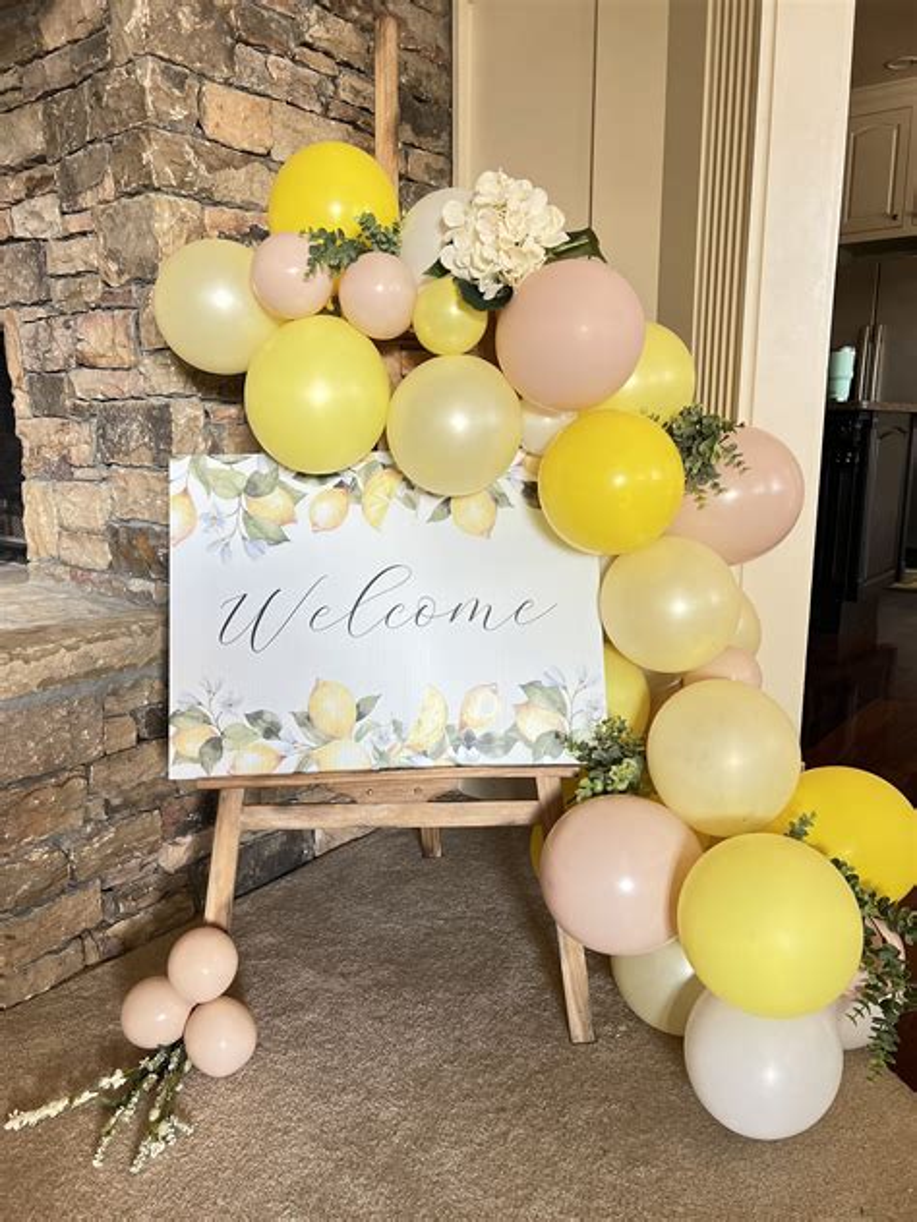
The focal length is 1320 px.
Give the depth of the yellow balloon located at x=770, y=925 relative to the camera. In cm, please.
Approximately 162.8 cm
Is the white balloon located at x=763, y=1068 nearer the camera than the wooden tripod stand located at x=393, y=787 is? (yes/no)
Yes
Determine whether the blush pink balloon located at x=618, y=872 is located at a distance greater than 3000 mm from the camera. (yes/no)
No
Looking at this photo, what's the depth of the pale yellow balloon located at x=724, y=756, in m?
Approximately 1.773 m
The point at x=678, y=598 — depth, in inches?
Approximately 73.1 in
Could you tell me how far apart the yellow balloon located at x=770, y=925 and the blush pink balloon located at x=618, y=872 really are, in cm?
Approximately 22.6 cm
